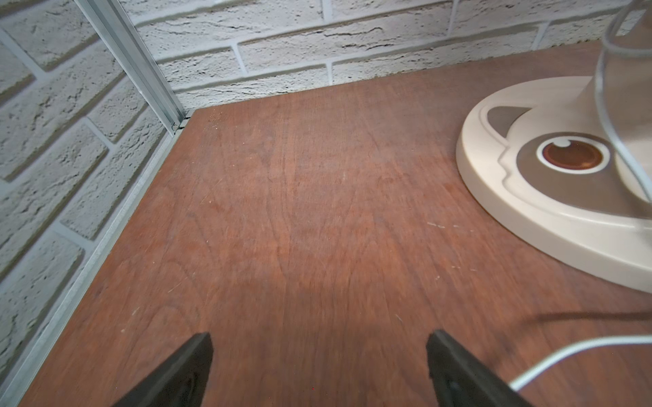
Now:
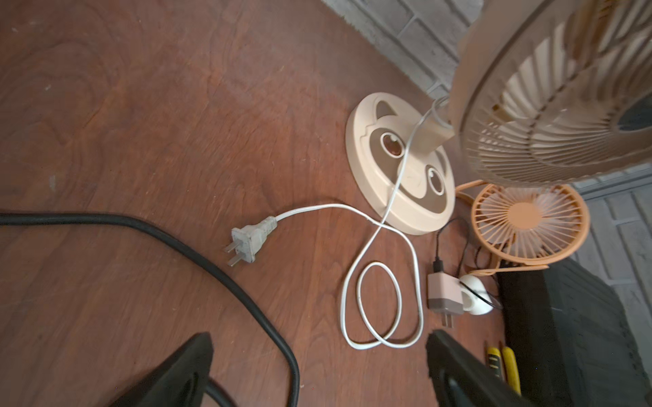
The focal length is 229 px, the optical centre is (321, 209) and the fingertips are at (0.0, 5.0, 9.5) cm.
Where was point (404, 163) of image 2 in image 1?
[634, 165]
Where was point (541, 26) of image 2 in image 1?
out of view
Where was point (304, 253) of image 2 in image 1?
out of view
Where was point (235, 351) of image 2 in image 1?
out of view
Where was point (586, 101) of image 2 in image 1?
out of view
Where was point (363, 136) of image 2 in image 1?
[506, 178]
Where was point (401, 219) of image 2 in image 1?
out of view
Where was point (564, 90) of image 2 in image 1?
out of view
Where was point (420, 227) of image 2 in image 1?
out of view
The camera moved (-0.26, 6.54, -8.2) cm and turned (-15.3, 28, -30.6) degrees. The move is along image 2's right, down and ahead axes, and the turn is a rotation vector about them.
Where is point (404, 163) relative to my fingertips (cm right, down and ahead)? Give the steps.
Same point in image 1: (634, 165)
Lens distortion: small
With the camera's turn undone = (634, 165) rotated by (15.3, -28, 30.6) degrees = (435, 216)
Disparity in y = 216 − 163 = 53 px
Pixels from centre = 216 − 209 = 7 px
Depth = (focal length × move down − pixels from centre × move ahead) / disparity = (229 × 6.54 − 7 × (-8.2)) / 53 = (1497.66 − (-57.4)) / 53 = 1555.06 / 53 = 29.3 cm
Right of the camera ≈ 10.8 cm
Down from the camera ≈ -5.5 cm
Offset = (right, down, depth) − fingertips = (10.8, -5.5, 29.3) − (0.0, 5.0, 9.5) = (10.8, -10.5, 19.8) cm
Between the fingers? no
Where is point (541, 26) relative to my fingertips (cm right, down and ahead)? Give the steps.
Same point in image 1: out of view, so can't triangulate
Estimated depth ≈ 13.3 cm
Right of the camera ≈ 12.8 cm
Down from the camera ≈ -10.0 cm
Offset = (right, down, depth) − fingertips = (12.8, -10.0, 13.3) − (0.0, 5.0, 9.5) = (12.8, -15.0, 3.8) cm
Between the fingers? no
